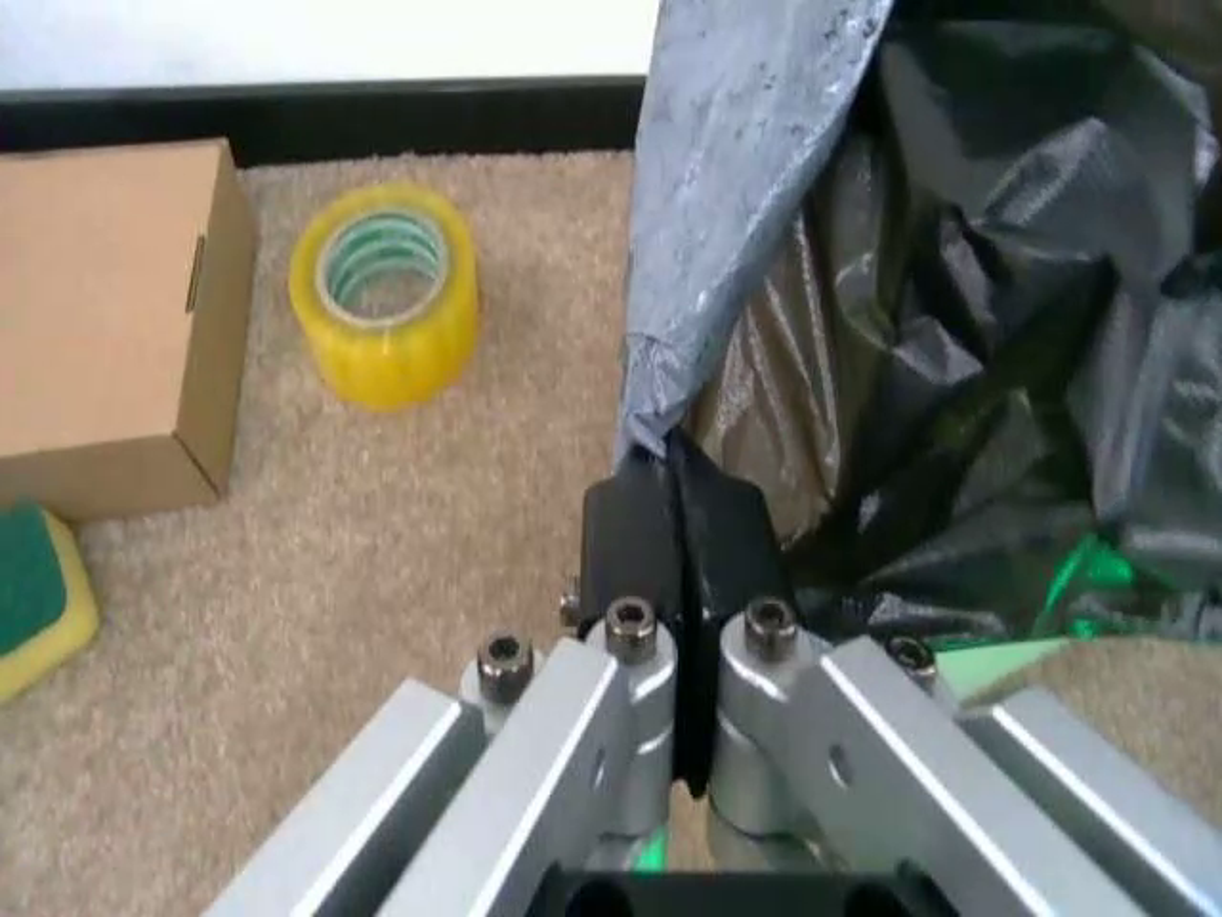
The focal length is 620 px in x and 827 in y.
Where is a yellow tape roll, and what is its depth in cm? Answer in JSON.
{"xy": [384, 362], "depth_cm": 39.3}
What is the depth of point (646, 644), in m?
0.090
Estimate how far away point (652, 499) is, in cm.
11.8
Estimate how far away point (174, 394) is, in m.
0.344
